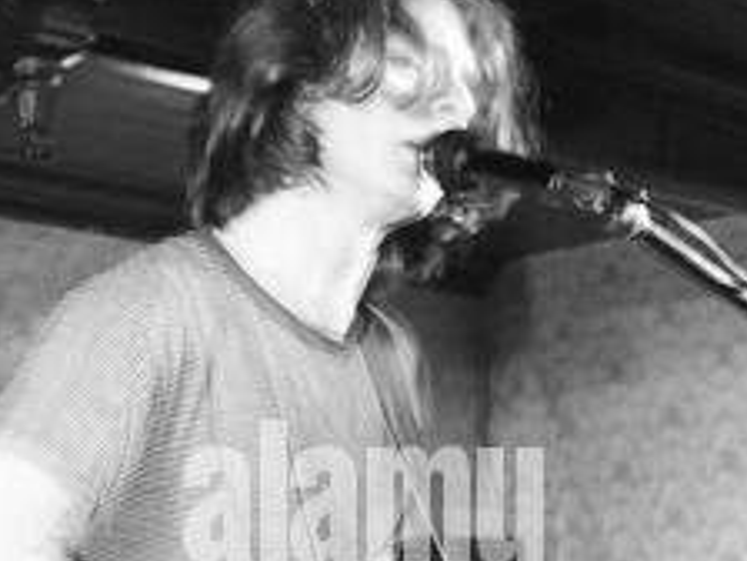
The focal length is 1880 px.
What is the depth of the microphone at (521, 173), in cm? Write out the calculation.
Edges: (427, 159), (648, 201)
Actual size parallel to the image plane ≈ 17.1 cm
Size in pixels = √((648 - 427)² + (201 - 159)²) = 225 px
Distance = focal length × actual size / size in pixels = 1880 × 17.1 / 225 = 142.9 cm
